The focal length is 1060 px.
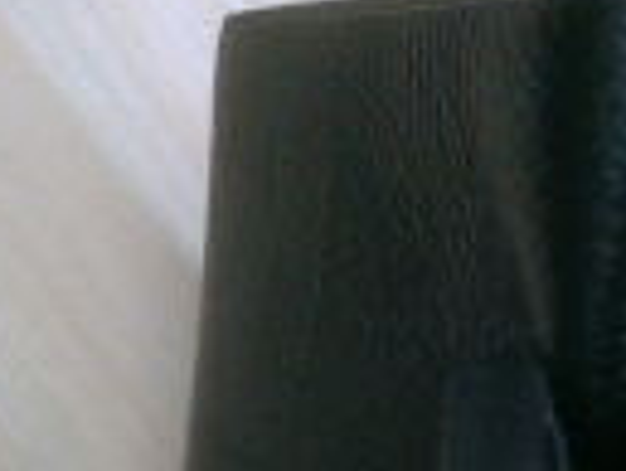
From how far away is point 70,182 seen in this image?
0.239m

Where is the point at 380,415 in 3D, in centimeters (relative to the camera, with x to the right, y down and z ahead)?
(0.9, 2.4, 14.1)

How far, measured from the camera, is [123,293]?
233 millimetres

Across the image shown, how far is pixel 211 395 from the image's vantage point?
0.194 meters

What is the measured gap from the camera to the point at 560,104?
9.4cm

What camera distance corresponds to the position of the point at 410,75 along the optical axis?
127 mm

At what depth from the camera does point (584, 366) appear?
0.308 feet

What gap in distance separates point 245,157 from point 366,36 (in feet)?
0.160

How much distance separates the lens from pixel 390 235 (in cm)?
13.6

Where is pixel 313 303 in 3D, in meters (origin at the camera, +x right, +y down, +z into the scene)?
(0.000, 0.011, 0.164)

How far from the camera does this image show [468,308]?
4.52 inches

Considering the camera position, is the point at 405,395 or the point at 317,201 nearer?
the point at 405,395

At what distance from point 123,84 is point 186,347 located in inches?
2.35

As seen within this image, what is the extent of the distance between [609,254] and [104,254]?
0.521ft

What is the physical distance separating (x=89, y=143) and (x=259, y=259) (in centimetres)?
7.6

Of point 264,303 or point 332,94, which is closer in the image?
point 332,94

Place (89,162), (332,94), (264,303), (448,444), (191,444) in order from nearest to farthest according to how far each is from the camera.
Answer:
1. (448,444)
2. (332,94)
3. (264,303)
4. (191,444)
5. (89,162)
